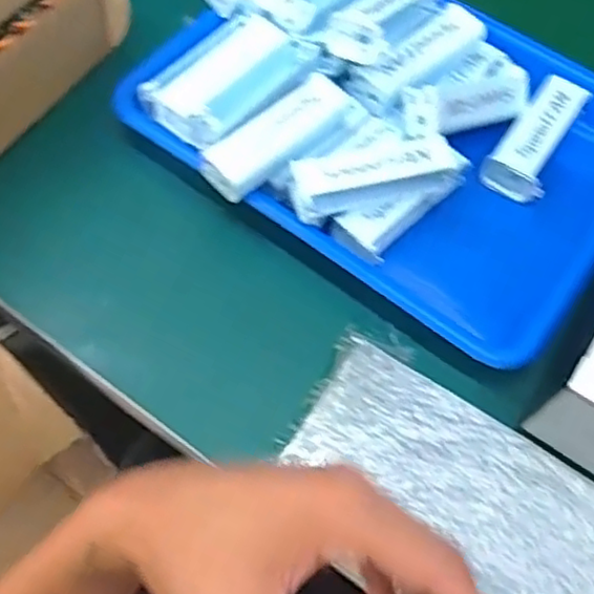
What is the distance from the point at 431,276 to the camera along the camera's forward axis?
453 millimetres

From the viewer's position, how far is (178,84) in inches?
18.21

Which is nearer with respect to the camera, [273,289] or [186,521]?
[186,521]

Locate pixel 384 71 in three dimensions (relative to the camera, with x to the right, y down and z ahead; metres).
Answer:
(0.060, -0.152, 0.469)

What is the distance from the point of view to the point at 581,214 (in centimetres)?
46.9

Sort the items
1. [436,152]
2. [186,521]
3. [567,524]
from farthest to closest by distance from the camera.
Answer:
[436,152] → [567,524] → [186,521]

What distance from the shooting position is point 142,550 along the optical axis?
27.1 cm

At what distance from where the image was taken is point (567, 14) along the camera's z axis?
1.100 metres

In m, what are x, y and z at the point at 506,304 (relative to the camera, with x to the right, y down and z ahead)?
(0.133, 0.005, 0.440)

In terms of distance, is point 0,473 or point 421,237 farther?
point 421,237

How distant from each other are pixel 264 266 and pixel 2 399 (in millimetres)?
181

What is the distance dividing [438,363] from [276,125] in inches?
7.23

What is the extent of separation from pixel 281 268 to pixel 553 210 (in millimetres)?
191

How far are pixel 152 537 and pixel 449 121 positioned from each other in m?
0.316

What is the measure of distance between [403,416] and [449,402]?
2.9 centimetres

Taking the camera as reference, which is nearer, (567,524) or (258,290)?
(567,524)

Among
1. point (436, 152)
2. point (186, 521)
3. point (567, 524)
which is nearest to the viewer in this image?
point (186, 521)

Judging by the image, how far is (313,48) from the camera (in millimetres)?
476

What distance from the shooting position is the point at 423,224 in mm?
476

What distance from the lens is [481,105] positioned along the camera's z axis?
0.467 m

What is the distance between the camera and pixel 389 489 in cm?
39.3

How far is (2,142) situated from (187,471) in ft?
0.994

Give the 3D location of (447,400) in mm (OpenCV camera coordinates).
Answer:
(91, 62, 419)
